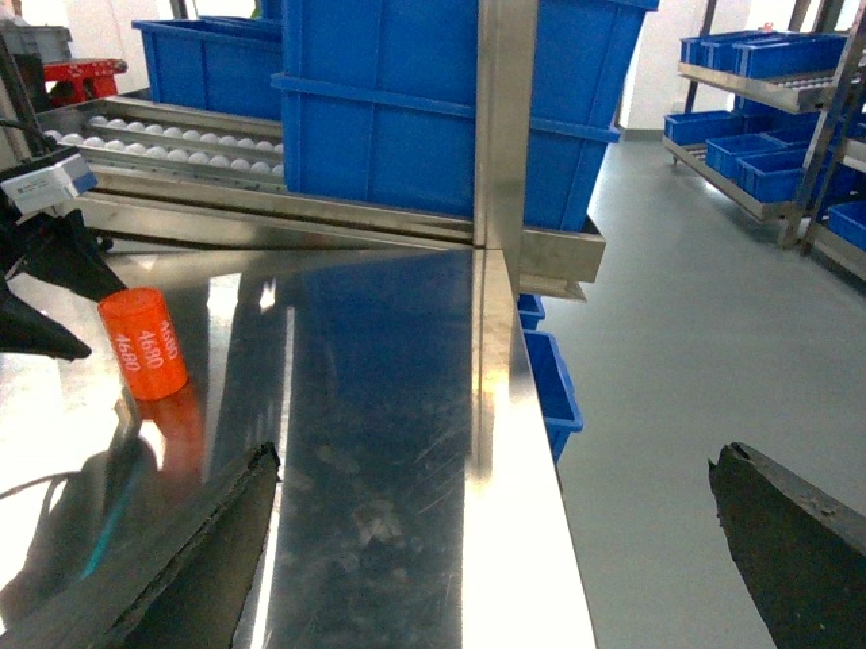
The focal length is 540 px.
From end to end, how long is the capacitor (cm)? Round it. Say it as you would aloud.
nine centimetres
